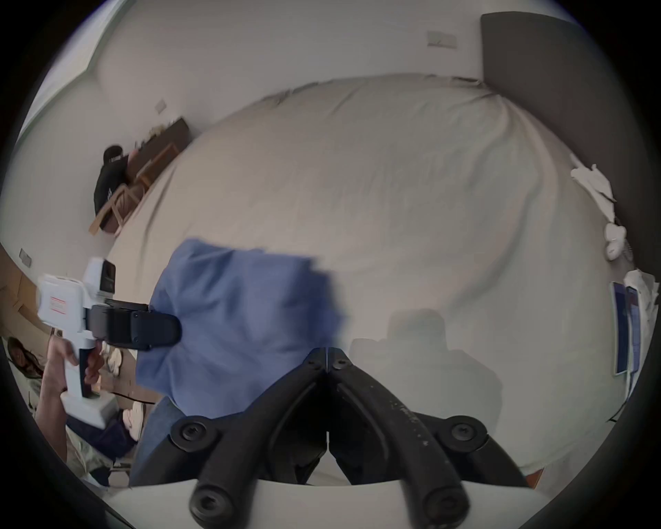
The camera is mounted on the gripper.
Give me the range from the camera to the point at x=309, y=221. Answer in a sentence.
The camera sees the point at x=309, y=221 at a depth of 23.8 cm.
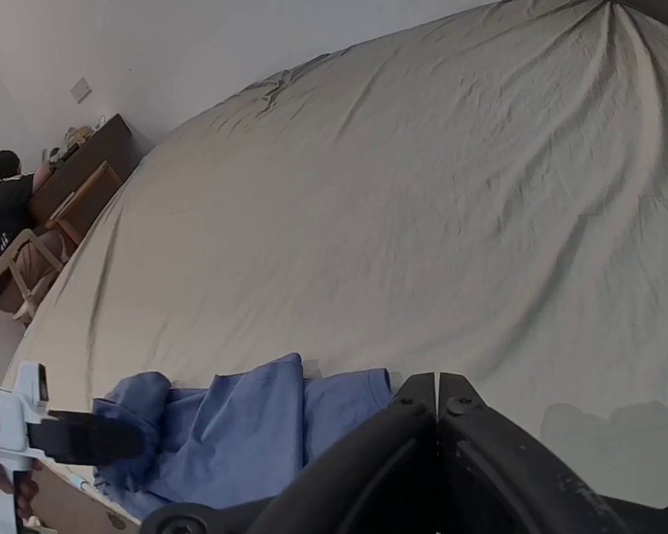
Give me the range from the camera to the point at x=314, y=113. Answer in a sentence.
The camera sees the point at x=314, y=113 at a depth of 88.5 cm.
